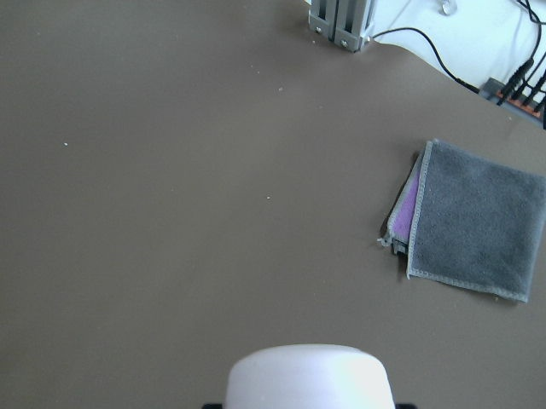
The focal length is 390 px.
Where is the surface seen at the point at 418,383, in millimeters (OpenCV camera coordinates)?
(121, 151, 331)

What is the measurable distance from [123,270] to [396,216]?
264 millimetres

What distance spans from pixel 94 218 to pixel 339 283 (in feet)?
0.821

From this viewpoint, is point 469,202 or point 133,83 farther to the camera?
point 133,83

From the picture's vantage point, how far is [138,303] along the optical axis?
36.6cm

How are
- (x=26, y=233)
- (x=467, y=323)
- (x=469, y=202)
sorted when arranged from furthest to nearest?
(x=26, y=233) → (x=469, y=202) → (x=467, y=323)

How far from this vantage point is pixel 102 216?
0.396 m

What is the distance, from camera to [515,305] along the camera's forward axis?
346 mm

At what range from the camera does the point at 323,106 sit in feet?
1.382

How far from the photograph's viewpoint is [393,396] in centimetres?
32.9

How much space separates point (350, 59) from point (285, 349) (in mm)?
382

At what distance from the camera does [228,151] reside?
411 millimetres

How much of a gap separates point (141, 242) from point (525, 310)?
356 mm

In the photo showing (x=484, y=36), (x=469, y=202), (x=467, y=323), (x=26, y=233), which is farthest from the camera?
(x=484, y=36)

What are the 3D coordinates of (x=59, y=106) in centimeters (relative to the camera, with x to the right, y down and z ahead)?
(-24.1, -10.8, 44.2)

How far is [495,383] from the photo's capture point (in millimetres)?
327

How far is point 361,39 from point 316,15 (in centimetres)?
5.5

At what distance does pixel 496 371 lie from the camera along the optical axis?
330 millimetres

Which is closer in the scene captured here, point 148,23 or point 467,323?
point 467,323

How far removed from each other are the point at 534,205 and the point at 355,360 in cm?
32.6

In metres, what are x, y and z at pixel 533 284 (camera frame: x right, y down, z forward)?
(0.232, 0.072, 0.351)

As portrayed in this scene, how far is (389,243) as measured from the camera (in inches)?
14.44
